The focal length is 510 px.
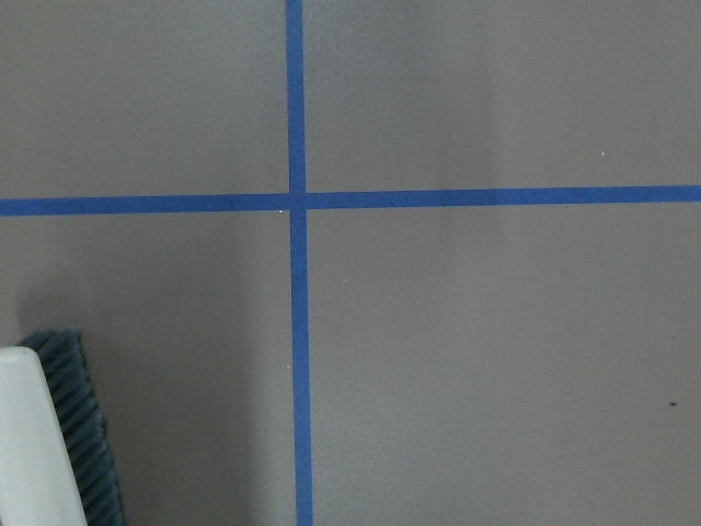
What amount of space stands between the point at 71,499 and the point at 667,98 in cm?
40.2

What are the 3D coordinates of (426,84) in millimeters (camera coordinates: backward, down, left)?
(-303, -106, -45)

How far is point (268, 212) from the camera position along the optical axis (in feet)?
0.99

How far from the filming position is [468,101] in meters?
0.30

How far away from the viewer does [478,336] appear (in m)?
0.31

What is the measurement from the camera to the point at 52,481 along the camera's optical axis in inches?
9.74

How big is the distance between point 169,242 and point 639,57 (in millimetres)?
305

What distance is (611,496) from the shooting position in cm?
31.4

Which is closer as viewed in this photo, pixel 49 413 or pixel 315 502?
pixel 49 413

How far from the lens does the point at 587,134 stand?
308 millimetres

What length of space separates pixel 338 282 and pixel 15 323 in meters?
0.19

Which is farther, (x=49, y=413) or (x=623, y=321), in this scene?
(x=623, y=321)

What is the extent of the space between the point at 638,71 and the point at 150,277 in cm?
31.9

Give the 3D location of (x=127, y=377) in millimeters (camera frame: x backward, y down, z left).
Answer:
(-302, 69, 134)

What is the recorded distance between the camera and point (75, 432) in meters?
0.28

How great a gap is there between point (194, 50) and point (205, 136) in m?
0.05

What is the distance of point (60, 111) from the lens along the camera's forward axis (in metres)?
0.30

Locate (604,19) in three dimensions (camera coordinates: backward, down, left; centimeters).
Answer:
(-30.6, -14.7, -15.3)

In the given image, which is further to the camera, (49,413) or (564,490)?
(564,490)

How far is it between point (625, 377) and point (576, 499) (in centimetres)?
8.1

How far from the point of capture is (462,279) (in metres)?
0.31
